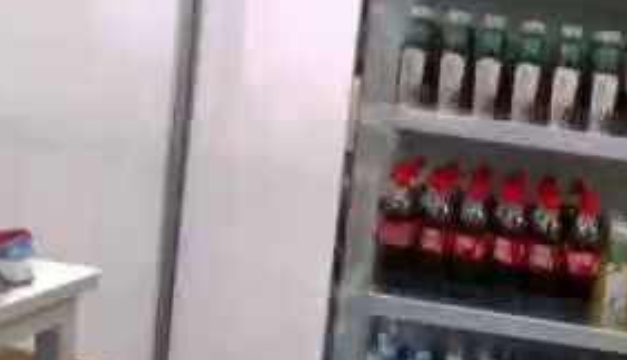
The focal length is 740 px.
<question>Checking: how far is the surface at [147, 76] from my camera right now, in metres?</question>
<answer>2.202 m</answer>
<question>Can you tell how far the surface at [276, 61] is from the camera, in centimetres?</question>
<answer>208.9 cm</answer>
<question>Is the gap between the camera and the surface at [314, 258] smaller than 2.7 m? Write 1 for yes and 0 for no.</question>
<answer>1</answer>
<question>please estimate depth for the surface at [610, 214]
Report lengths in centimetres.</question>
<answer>142.2 cm</answer>
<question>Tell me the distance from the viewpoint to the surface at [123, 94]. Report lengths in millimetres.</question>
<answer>2225 mm</answer>
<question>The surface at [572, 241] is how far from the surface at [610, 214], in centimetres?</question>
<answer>15.9 cm</answer>
